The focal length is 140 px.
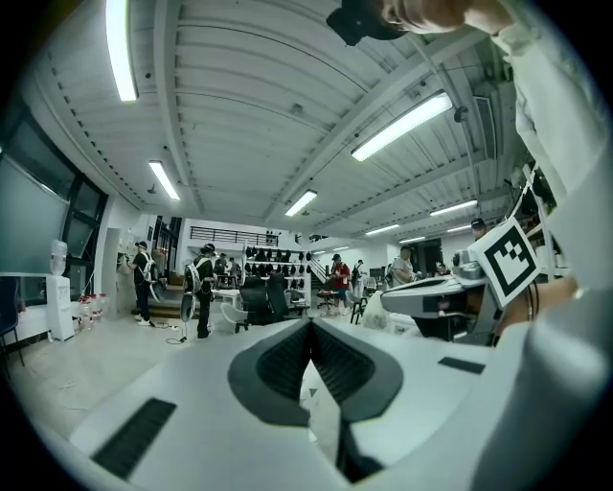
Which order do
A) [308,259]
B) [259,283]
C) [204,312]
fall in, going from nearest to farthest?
1. [204,312]
2. [259,283]
3. [308,259]

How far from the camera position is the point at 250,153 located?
1.847 metres

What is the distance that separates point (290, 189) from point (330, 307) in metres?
3.528

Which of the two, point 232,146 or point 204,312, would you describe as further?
point 204,312

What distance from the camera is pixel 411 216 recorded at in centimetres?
390.5

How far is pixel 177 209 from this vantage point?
312.3cm

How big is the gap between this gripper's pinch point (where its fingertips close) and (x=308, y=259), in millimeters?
4265

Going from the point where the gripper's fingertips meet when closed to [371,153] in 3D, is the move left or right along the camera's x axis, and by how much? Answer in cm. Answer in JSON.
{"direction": "right", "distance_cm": 75.2}

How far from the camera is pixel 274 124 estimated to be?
54.72 inches

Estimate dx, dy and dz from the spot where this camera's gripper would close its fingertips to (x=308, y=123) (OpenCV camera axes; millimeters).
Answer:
(30, -1511, 1285)

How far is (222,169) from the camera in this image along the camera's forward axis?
2.110m

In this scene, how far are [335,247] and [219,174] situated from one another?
4.113 metres

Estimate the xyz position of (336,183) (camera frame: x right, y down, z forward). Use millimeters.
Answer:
(606, -1237, 2659)

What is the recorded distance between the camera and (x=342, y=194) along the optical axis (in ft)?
9.972

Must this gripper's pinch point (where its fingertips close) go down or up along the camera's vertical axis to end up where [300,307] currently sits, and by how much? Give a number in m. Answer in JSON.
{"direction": "down", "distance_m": 0.893}

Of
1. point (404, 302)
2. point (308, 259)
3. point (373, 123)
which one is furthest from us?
point (308, 259)

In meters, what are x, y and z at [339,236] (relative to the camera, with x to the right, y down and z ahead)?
(1.145, -0.350, 4.793)

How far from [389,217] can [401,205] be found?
816mm

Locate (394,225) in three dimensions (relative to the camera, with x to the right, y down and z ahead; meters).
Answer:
(2.646, -0.626, 3.902)

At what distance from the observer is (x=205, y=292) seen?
204.5cm

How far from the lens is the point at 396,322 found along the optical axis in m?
0.974

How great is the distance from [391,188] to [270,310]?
343.9cm

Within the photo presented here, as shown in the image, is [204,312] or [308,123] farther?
[204,312]

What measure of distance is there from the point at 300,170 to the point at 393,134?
4.852ft

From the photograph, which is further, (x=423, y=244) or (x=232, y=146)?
(x=423, y=244)

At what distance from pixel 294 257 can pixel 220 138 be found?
11.364 ft

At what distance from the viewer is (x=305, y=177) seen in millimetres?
2251
